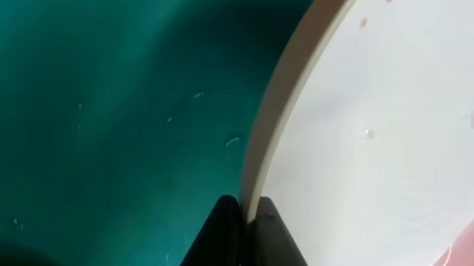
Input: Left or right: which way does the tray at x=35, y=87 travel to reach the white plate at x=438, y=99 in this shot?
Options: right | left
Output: right
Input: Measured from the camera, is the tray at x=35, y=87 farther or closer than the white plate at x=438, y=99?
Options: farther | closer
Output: farther
